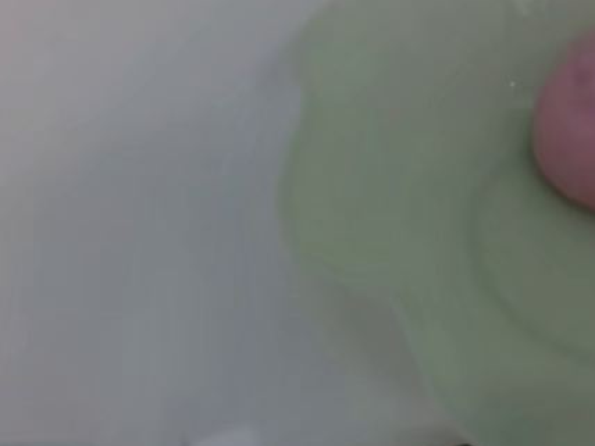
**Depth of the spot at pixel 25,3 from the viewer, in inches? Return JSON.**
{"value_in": 14.0}

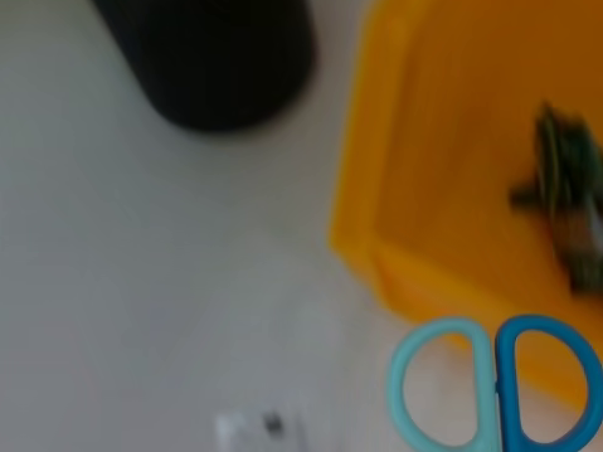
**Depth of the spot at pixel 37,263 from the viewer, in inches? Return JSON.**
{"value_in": 13.4}

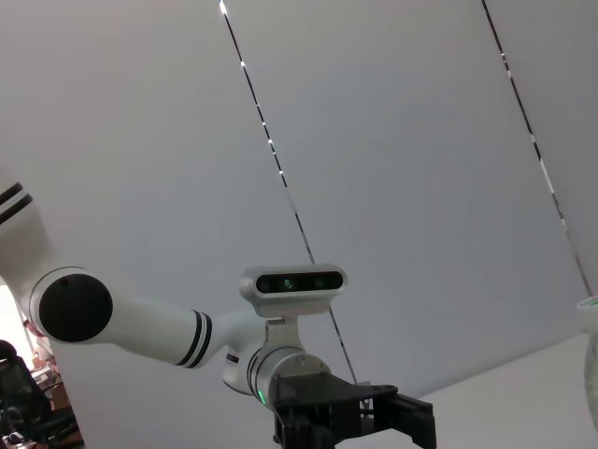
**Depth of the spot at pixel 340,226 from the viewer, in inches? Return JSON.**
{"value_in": 35.1}

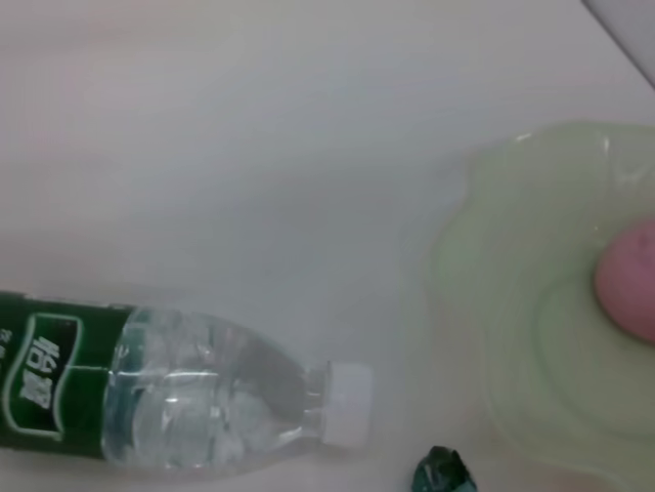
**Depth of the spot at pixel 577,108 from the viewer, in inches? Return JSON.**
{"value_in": 16.5}

